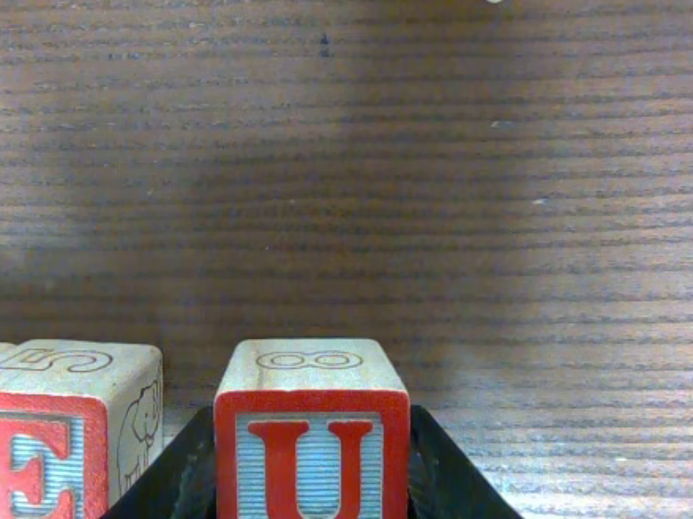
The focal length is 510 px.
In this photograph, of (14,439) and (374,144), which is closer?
(14,439)

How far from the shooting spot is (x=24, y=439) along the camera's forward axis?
7.7 centimetres

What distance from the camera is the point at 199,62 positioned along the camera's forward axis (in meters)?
0.100

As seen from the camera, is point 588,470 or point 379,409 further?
point 588,470

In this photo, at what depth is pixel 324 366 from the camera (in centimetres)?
9.0

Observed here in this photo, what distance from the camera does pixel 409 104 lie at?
10.4cm

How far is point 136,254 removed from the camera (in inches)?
4.09

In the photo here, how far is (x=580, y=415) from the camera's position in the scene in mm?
113

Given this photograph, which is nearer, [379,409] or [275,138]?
[379,409]

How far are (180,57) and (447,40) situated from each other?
5.3cm

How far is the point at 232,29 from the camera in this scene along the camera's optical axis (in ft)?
0.328

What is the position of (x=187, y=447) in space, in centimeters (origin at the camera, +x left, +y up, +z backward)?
(2.5, -2.9, -7.7)

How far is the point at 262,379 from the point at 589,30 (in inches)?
3.60

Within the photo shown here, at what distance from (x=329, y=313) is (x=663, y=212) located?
71 mm

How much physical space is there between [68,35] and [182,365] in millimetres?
72

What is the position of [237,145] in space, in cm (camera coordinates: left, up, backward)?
(2.2, 2.3, -10.3)

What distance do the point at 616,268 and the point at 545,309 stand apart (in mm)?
17

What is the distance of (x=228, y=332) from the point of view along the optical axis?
0.107m

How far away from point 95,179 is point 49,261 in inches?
0.79

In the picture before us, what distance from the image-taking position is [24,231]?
102mm

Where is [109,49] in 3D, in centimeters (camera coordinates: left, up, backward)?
(4.8, 4.2, -9.9)
